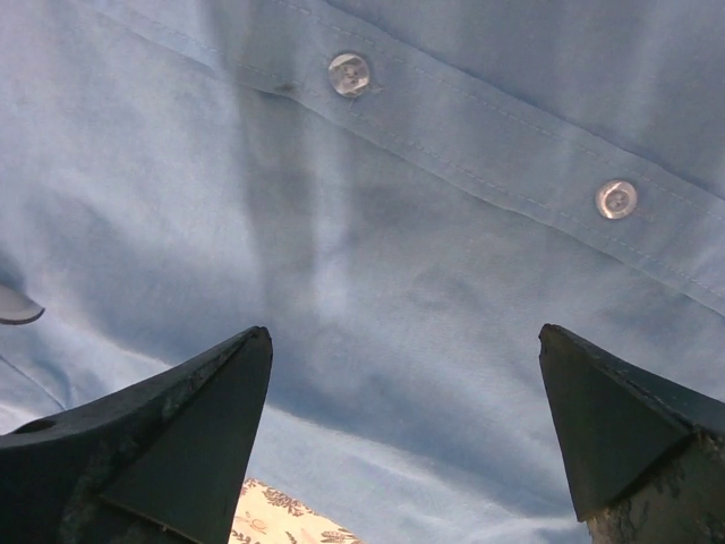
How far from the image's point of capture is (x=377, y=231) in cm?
15.7

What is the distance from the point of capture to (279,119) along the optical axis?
149mm

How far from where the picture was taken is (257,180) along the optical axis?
0.526ft

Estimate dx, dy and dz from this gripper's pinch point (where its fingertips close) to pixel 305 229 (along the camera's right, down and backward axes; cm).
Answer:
(-3.1, -3.4, -1.5)

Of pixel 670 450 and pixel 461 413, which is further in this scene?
pixel 461 413

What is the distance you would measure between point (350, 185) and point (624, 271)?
0.087 m

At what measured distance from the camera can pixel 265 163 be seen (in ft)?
0.514

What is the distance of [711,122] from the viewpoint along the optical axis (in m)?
0.118

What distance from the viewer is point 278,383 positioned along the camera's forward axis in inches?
7.76

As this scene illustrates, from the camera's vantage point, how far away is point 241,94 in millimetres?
148

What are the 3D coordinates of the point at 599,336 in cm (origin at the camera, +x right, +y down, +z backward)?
(7.7, 2.1, -15.2)

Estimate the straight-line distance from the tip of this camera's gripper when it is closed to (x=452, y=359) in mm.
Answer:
32

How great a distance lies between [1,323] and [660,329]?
0.252 m

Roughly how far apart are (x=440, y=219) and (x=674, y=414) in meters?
0.089

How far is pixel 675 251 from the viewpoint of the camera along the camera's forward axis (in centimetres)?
13.4

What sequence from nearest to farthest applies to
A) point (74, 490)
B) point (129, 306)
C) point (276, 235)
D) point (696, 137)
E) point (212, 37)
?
1. point (74, 490)
2. point (696, 137)
3. point (212, 37)
4. point (276, 235)
5. point (129, 306)

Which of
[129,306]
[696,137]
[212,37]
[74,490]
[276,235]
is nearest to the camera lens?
[74,490]

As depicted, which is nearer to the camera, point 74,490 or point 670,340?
point 74,490

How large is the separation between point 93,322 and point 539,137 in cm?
18.7

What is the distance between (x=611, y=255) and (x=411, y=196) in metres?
0.062

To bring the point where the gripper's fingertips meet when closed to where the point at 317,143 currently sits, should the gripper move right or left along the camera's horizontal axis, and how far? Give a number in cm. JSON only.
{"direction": "left", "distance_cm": 2.6}

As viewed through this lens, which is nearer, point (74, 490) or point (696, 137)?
point (74, 490)

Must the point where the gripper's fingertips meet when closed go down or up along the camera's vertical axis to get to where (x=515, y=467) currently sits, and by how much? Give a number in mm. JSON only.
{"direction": "down", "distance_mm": 55}

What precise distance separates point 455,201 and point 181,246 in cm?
9.8

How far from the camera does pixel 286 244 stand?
168mm

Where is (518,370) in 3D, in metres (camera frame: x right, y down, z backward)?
(0.054, 0.034, -0.166)

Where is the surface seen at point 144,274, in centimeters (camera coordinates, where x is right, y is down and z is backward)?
(-8.0, 0.1, -18.9)
